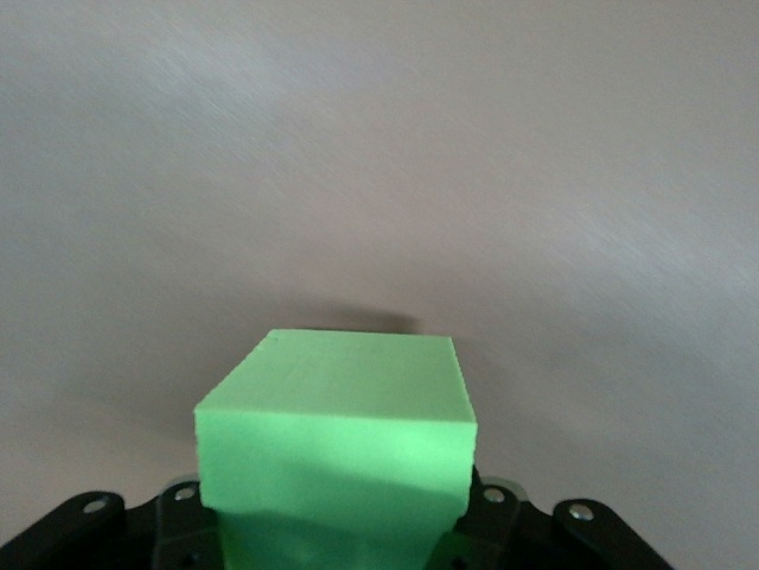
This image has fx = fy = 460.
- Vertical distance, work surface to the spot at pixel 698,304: 0.0 cm.
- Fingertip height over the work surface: 1.8 cm.
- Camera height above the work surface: 16.7 cm.
